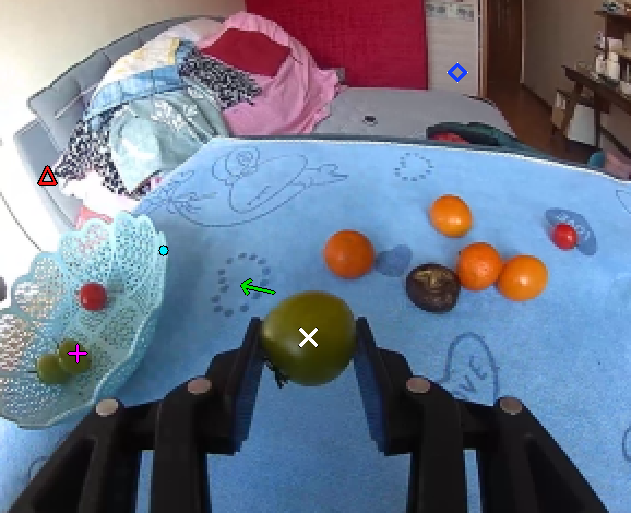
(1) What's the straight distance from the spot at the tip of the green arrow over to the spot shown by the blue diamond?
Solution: Estimated: 324.3 cm.
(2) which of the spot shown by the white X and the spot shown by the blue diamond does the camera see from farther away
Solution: The spot shown by the blue diamond is the farther one.
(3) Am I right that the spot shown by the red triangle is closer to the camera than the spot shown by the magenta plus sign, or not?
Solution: No.
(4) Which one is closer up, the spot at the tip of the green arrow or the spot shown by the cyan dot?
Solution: Looks like the spot shown by the cyan dot.
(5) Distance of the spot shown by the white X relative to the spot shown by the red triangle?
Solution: Best guess: 163.9 cm.
